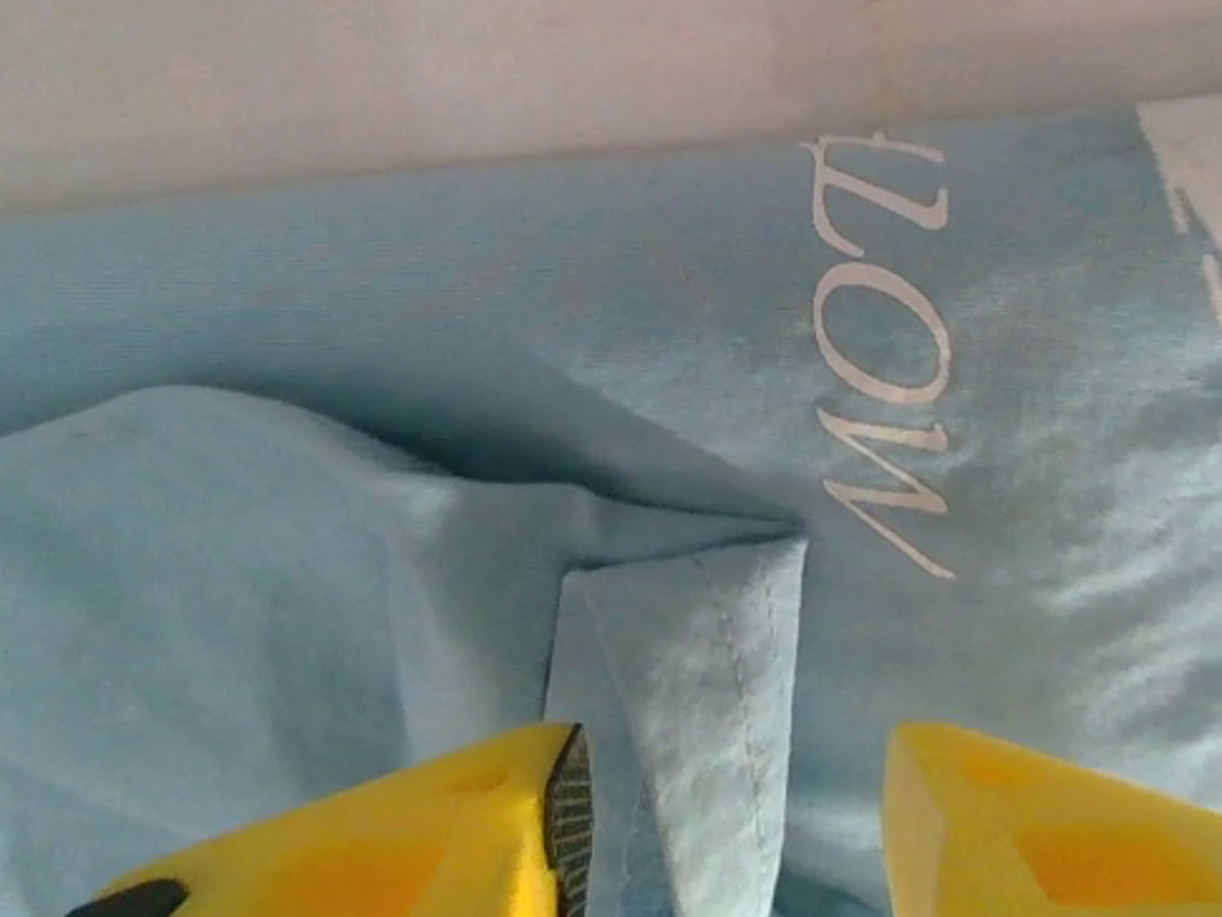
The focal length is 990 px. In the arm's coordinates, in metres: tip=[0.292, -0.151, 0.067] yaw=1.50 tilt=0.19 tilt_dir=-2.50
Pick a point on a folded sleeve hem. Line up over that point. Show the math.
Folded sleeve hem: at (696, 681)
Going straight down, the gripper lands at: (758, 639)
Offset right in the image: about -0.006 m
Offset up in the image: about -0.002 m
Image right, in the arm's axes = (cos(yaw), sin(yaw)) = (cos(1.50), sin(1.50)) = (0.071, 0.997)
Image up, in the arm's axes = (-sin(yaw), cos(yaw)) = (-0.997, 0.071)
Move = offset right * image right + offset up * image up = -0.006 * (0.071, 0.997) + (-0.002) * (-0.997, 0.071) = (0.002, -0.006) m
Target = tip + move = (0.292, -0.151) + (0.002, -0.006) = (0.294, -0.157) m
Length of the move = sqrt(0.002^2 + (-0.006)^2) = 0.006 m
Lined up before the move (within 0.02 m)? 0.006 < 0.02, so yes
